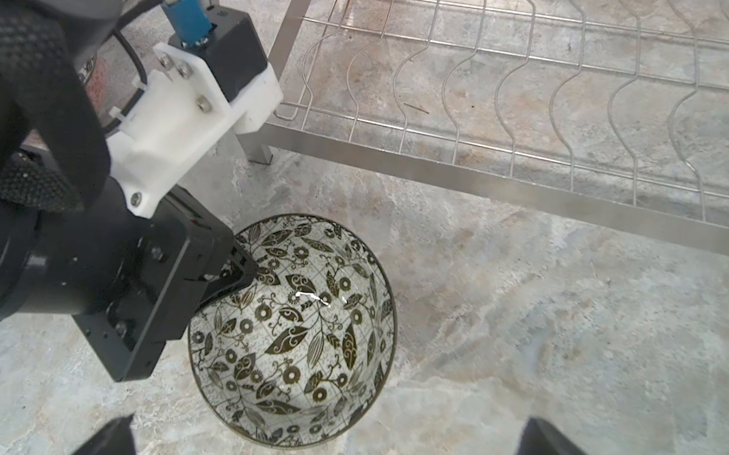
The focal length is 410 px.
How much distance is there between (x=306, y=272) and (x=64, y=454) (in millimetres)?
204

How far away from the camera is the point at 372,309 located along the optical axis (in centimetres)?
25.5

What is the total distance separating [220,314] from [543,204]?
0.225 m

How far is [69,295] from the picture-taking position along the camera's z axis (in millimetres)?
145

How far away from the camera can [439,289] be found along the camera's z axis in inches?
12.03

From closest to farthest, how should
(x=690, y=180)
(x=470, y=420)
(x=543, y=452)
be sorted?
(x=543, y=452) < (x=470, y=420) < (x=690, y=180)

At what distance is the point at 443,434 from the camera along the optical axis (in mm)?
274

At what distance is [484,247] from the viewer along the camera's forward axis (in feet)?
1.036

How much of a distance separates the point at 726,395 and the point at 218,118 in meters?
0.337

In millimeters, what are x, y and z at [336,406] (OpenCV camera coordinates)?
(-18, 98, 246)

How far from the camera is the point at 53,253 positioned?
5.26 inches

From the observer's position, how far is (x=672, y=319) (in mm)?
297

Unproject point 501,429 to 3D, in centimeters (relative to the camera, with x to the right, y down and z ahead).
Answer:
(8.5, 11.9, 27.4)

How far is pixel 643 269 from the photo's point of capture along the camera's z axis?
30.8 cm

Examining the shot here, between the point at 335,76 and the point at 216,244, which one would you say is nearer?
the point at 216,244

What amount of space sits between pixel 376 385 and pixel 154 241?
13.8cm

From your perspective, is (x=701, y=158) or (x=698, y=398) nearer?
(x=698, y=398)
